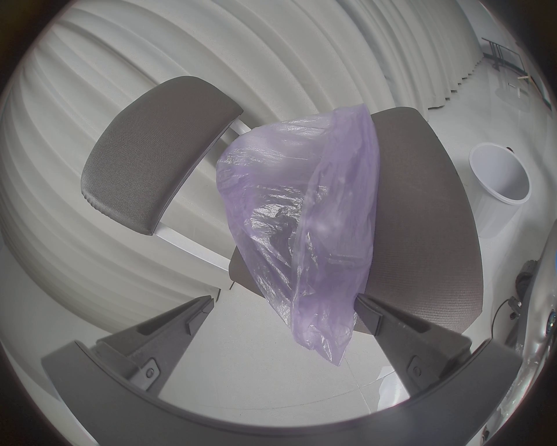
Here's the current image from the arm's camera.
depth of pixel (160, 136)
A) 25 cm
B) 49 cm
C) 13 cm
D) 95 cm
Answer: A
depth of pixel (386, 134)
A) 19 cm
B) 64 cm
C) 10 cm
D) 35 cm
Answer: A
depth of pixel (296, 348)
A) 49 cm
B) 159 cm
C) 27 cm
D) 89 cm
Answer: A
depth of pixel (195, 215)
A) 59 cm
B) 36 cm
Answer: A
